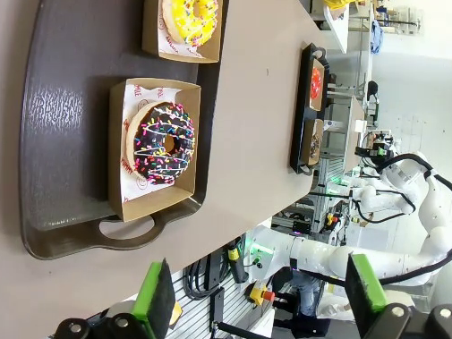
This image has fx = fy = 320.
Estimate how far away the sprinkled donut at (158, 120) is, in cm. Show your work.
Real span: about 9.1 cm
Edge pixels: (160, 102), (160, 183)
Span in pixels = 183 - 102 = 81 px
Distance = focal length * real span / span in pixels = 320 * 9.1 / 81 = 36.0 cm
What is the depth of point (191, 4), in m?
0.347
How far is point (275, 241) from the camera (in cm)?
111.7
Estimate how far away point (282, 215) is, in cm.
287.5
